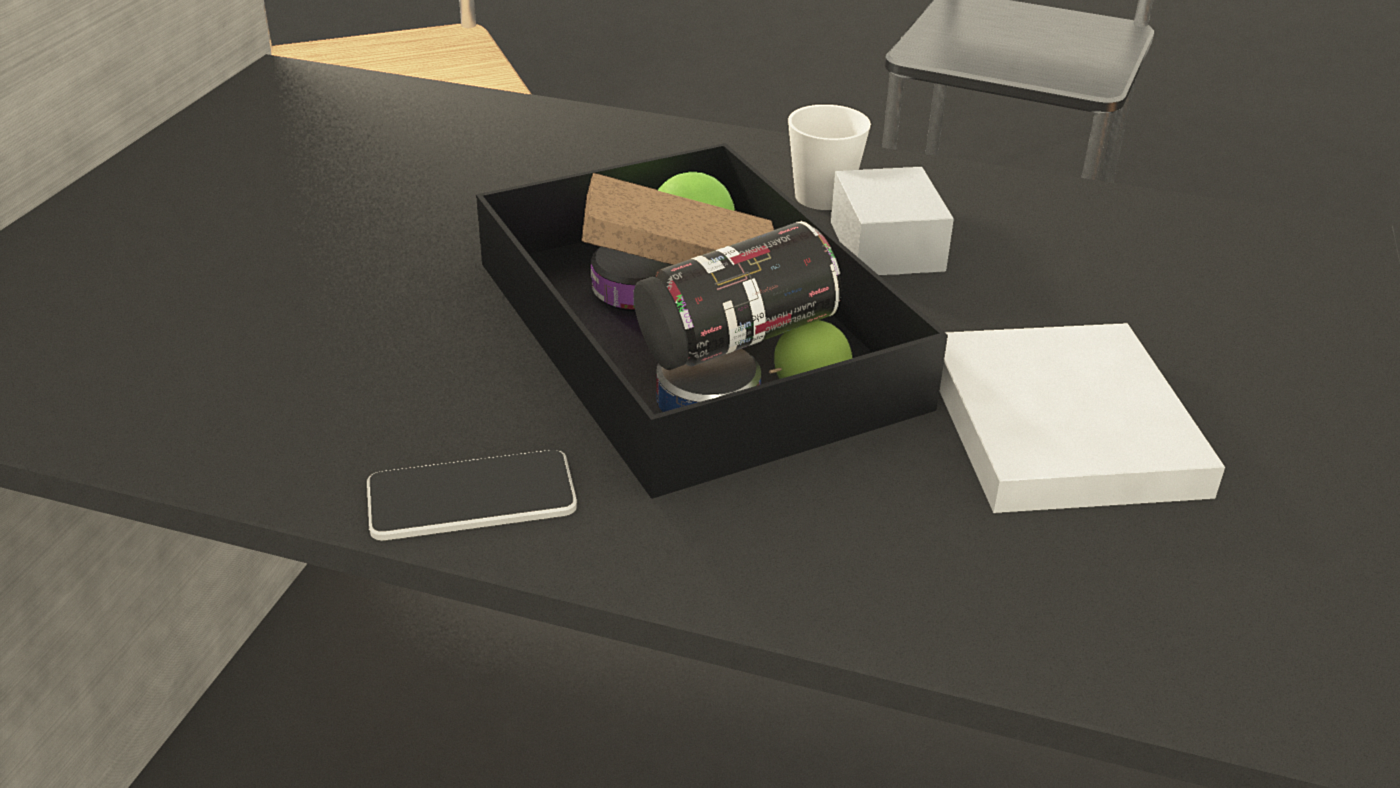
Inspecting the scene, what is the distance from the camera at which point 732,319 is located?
1034mm

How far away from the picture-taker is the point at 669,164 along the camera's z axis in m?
1.325

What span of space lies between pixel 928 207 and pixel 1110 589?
46.0 cm

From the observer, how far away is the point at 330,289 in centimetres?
125.3

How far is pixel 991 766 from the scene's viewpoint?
1.770 m

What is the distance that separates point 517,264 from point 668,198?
0.149 meters

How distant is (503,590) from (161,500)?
0.277 meters

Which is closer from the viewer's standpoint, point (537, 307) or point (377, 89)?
point (537, 307)

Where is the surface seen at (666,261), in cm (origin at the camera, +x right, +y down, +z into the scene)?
(-2.8, -11.0, 112.8)

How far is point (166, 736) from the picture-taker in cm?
177.8

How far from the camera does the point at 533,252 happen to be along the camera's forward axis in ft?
4.291

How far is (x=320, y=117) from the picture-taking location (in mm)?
1551

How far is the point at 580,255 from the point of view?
4.284ft

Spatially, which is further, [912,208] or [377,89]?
[377,89]

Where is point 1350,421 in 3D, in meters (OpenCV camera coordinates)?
(0.537, 0.023, 1.119)

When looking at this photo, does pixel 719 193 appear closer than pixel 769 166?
Yes

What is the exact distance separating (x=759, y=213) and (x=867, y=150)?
0.257 meters

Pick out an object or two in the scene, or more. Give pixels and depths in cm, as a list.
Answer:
- jar (737,296): 103.3 cm
- cup (824,153): 134.8 cm
